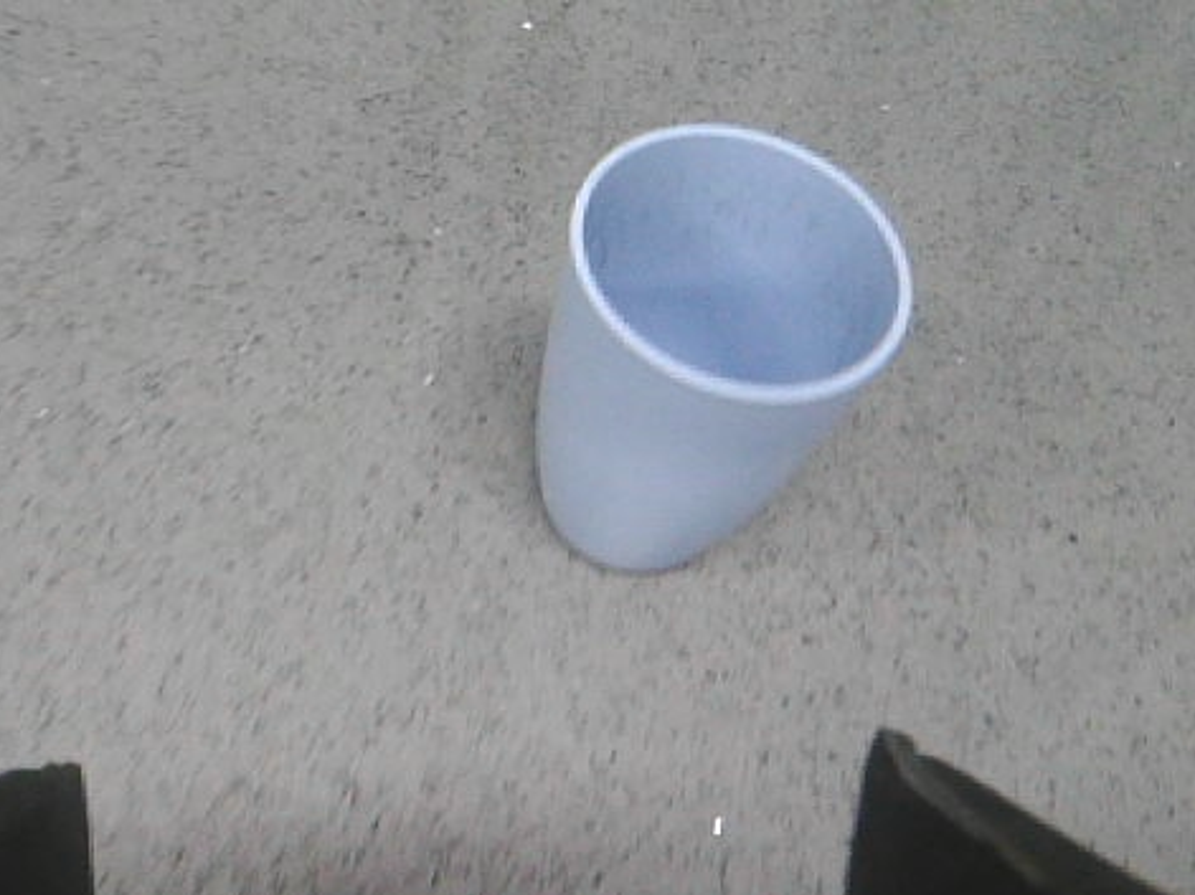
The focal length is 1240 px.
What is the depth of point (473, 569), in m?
0.352
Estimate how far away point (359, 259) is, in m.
0.399
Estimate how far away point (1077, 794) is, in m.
0.342
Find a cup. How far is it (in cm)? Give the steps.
Pixel: (734, 297)
Opposite edges: (683, 560), (766, 135)
Size in the image = sqrt((766 - 683)^2 + (560 - 135)^2) = 433 px
Real size: about 11.1 cm
Distance = focal length * real size / size in the image = 1240 * 11.1 / 433 = 31.8 cm
